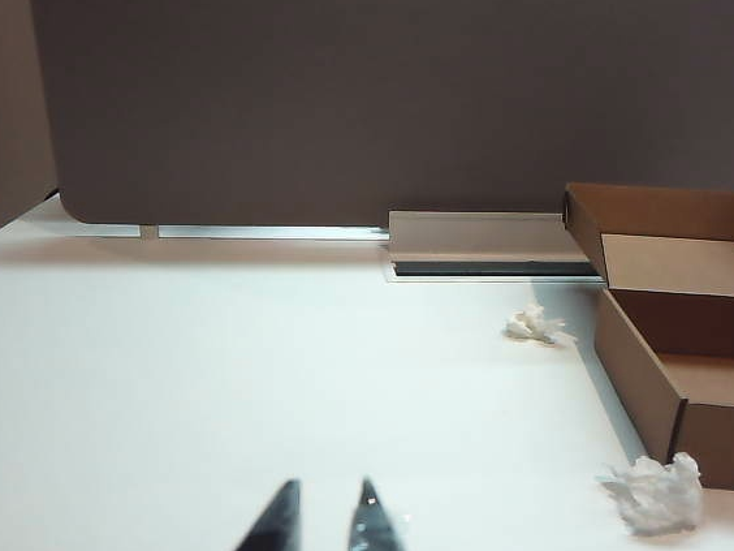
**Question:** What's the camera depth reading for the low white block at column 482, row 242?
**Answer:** Its depth is about 0.777 metres.

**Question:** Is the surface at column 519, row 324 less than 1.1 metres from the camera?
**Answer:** yep

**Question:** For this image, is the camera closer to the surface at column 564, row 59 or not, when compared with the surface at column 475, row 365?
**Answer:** nope

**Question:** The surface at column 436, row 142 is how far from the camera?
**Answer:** Maybe 0.760 metres.

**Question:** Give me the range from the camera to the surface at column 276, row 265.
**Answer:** About 0.730 metres.

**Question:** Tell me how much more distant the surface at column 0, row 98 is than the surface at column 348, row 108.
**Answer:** Depth difference is 0.190 metres.

